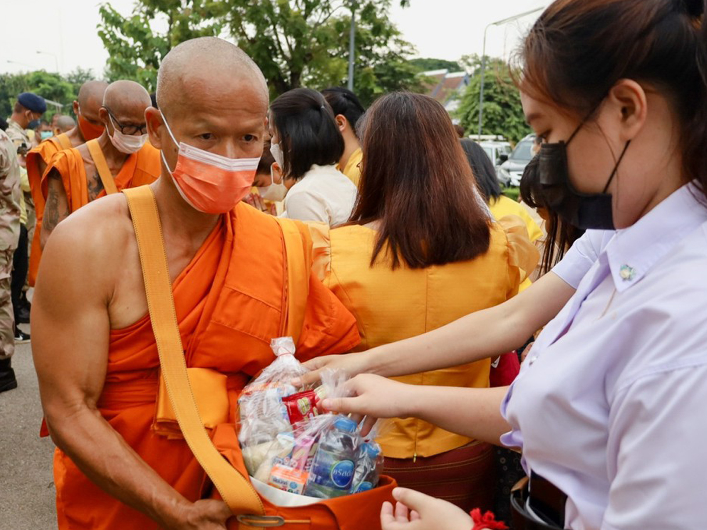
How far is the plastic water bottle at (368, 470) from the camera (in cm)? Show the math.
Opposite edges: (373, 440), (361, 491)
Physical span: about 12.7 cm
Span in the image = sqrt((373 - 361)^2 + (491 - 440)^2) = 52 px
Focal length: about 740 px
Depth = focal length * physical span / span in the image = 740 * 12.7 / 52 = 180.7 cm
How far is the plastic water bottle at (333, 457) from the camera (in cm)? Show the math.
Opposite edges: (343, 416), (324, 498)
Physical span: about 19.4 cm
Span in the image = sqrt((343 - 324)^2 + (498 - 416)^2) = 84 px
Depth = focal length * physical span / span in the image = 740 * 19.4 / 84 = 170.9 cm
